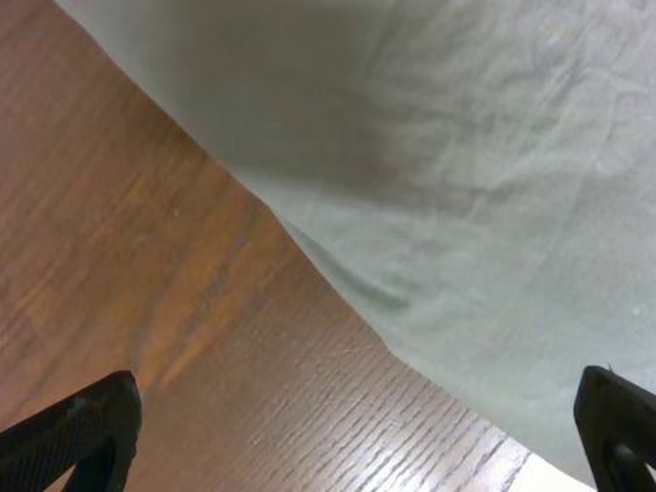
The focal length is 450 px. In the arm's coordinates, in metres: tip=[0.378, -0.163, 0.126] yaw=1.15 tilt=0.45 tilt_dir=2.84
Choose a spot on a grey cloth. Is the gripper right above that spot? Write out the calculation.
Grey cloth: at (514, 159)
Spot straight below the gripper: (368, 326)
Error right in the picture ≈ 0.060 m
Error up in the picture ≈ 0.073 m
Picture right, in the arm's axes = (cos(yaw), sin(yaw)) = (cos(1.15), sin(1.15)) = (0.408, 0.913)
Picture up, in the arm's axes = (-sin(yaw), cos(yaw)) = (-0.913, 0.408)
Move = error right × picture right + error up × picture up = 0.060 × (0.408, 0.913) + 0.073 × (-0.913, 0.408) = (-0.042, 0.085) m
Goal = tip + move = (0.378, -0.163) + (-0.042, 0.085) = (0.336, -0.078) m
Length of the move = √((-0.042)² + 0.085²) = 0.095 m
Lined up (within 0.02 m)? 0.095 ≥ 0.02, so no
